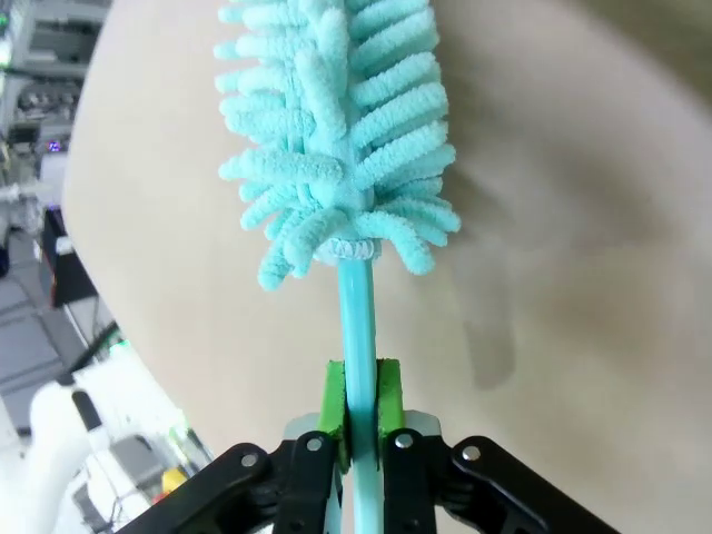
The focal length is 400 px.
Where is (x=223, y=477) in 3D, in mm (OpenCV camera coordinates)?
(-33, 50, 86)

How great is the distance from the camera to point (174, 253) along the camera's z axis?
29.9cm

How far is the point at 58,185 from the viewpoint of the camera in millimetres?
1516

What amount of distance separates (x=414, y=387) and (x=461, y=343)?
4.0 cm

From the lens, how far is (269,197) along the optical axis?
4.42 inches

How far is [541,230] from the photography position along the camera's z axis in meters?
0.162

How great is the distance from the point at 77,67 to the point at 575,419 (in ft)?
6.191

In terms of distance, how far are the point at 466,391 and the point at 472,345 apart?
2.6cm

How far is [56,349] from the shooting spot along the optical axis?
9.546 feet

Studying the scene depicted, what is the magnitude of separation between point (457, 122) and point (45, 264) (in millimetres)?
2093

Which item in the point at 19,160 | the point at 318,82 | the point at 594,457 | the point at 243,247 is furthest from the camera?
the point at 19,160

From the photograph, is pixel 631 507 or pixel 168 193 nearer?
pixel 631 507

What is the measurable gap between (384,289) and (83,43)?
228.5 cm

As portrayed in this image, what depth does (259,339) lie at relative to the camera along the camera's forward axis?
26.8 centimetres

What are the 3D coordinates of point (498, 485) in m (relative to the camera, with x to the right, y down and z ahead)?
(0.034, 0.050, 0.082)

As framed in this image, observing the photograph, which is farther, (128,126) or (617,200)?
(128,126)

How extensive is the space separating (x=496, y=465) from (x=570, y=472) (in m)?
0.131

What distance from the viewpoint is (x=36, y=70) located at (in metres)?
1.054

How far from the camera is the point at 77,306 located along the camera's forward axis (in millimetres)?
2484

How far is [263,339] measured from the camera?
0.266 meters

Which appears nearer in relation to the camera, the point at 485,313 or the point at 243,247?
the point at 485,313

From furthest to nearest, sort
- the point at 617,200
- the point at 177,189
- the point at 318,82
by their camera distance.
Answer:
the point at 177,189
the point at 617,200
the point at 318,82

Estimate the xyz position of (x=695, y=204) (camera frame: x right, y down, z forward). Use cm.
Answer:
(14.1, -2.9, 12.3)
